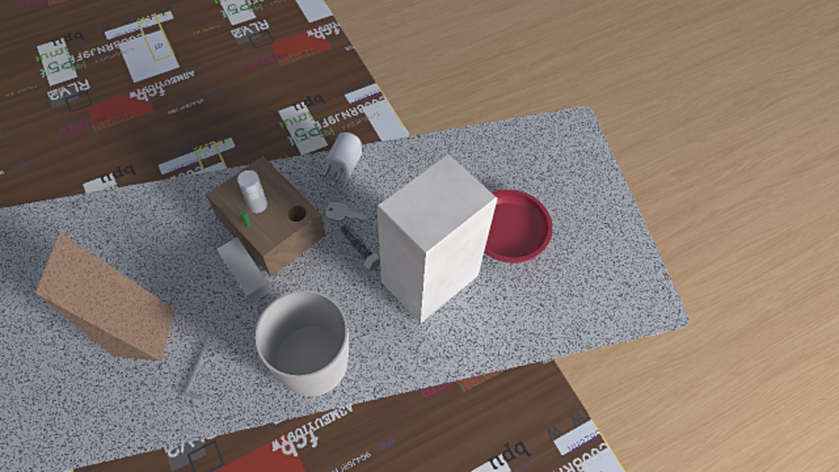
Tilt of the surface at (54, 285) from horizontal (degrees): 73°
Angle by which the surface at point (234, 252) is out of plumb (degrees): 90°
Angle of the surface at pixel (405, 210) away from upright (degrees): 90°
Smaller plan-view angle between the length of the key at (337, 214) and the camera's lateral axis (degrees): 15°
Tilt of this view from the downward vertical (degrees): 29°
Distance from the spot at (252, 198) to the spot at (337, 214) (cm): 9 centimetres
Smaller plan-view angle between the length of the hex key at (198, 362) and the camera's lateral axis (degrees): 76°
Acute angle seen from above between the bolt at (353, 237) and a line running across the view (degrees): 51°
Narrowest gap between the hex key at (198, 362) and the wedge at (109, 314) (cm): 3 centimetres
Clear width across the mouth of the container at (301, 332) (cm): 7 centimetres
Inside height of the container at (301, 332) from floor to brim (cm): 6 centimetres
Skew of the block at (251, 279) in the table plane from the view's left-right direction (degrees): 54°
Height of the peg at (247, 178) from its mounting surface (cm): 4 centimetres
